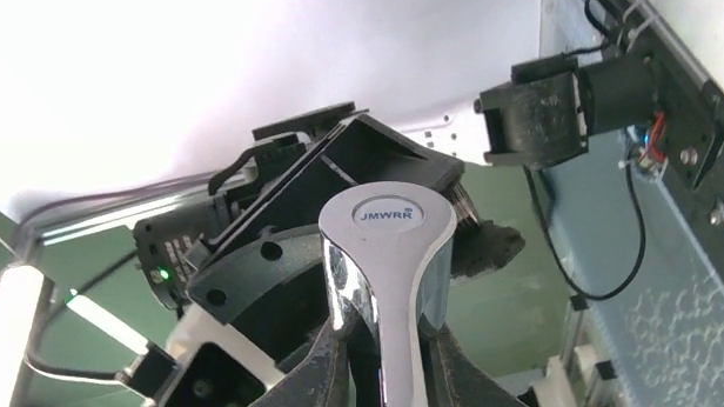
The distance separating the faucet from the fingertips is 5.2 cm.
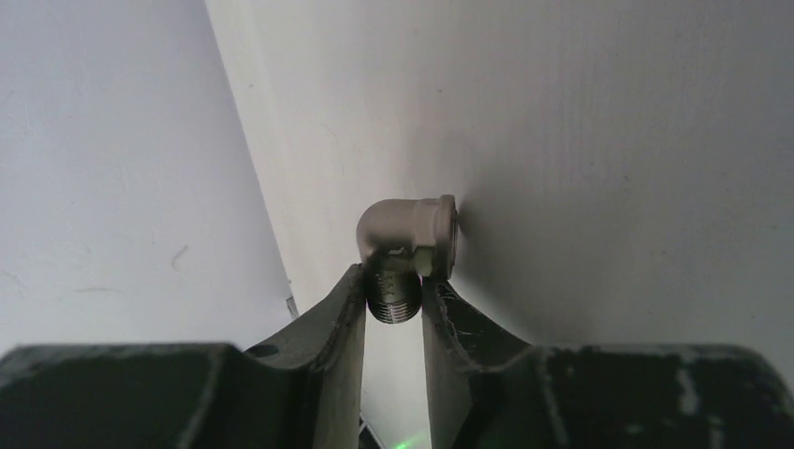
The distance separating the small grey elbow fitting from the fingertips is 2.8 cm.
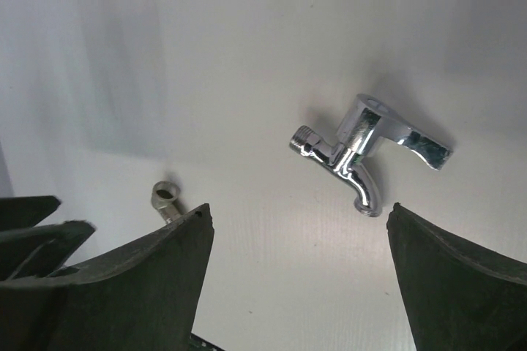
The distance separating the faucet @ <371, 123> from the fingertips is 7.2 cm.
